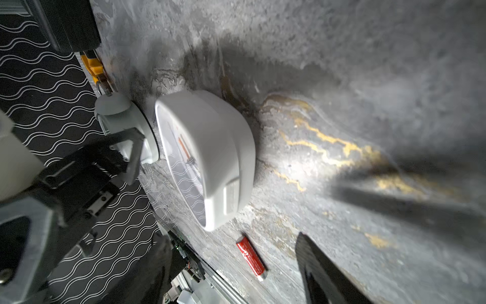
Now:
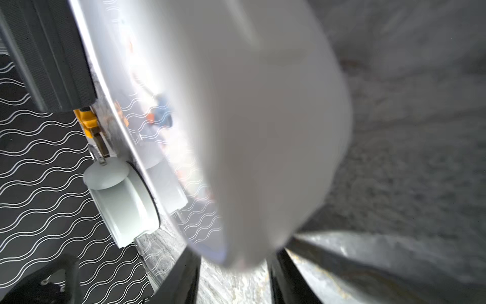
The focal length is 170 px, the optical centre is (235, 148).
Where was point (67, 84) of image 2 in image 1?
[74, 25]
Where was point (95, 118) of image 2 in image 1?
[101, 65]
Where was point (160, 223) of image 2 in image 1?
[159, 155]
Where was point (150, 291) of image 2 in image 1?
[160, 235]
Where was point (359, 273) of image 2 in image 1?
[267, 100]
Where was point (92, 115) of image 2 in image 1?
[98, 62]
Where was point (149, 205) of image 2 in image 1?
[150, 136]
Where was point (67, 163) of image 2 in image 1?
[82, 120]
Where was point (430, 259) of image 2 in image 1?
[290, 60]
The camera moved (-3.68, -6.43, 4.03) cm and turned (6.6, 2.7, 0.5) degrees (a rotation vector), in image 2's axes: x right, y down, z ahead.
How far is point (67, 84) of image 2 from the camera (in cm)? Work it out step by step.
Same point in image 1: (74, 25)
Lens distortion: small, but non-square pixels can throw off triangulation
Depth ≈ 22.1 cm
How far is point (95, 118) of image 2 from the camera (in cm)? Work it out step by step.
Same point in image 1: (101, 65)
Lens distortion: small, but non-square pixels can throw off triangulation
Depth ≈ 30.5 cm
